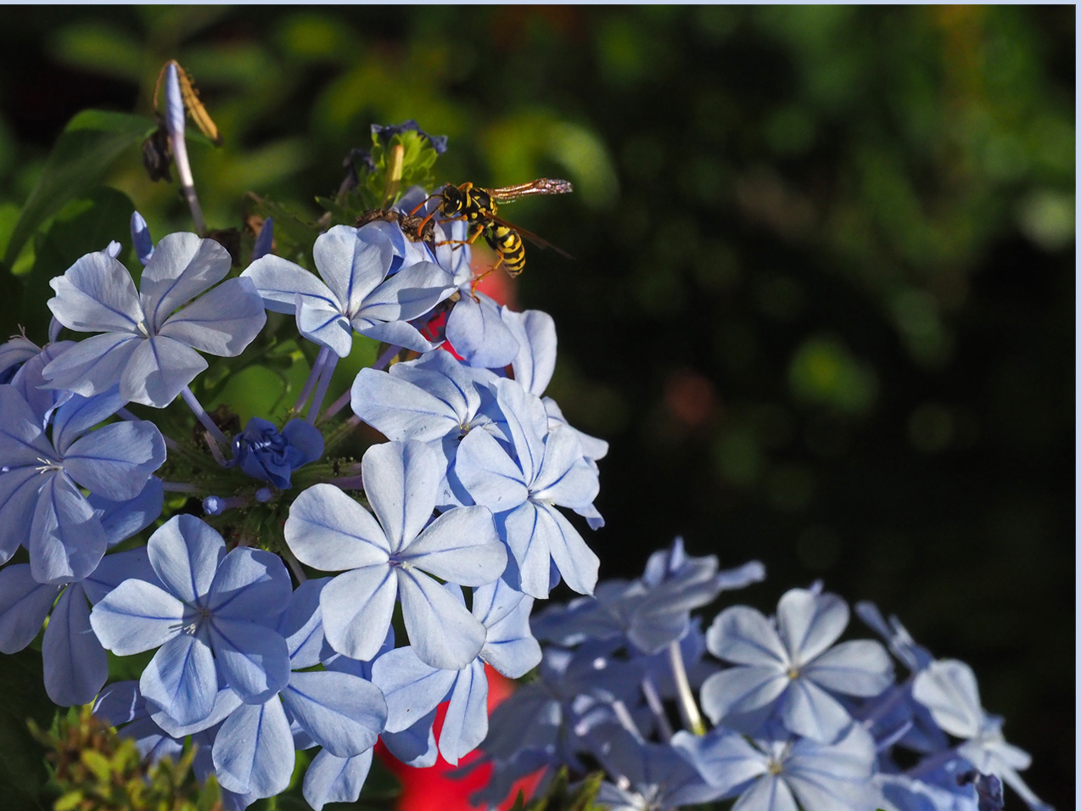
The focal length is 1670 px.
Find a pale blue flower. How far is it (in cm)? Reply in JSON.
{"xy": [398, 557], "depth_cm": 20.3}
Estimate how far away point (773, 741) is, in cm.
25.2
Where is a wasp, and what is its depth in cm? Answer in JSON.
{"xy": [490, 220], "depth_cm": 23.8}
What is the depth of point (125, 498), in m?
0.199
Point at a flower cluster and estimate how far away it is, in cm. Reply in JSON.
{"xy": [346, 529], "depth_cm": 20.1}
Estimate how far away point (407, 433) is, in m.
0.207
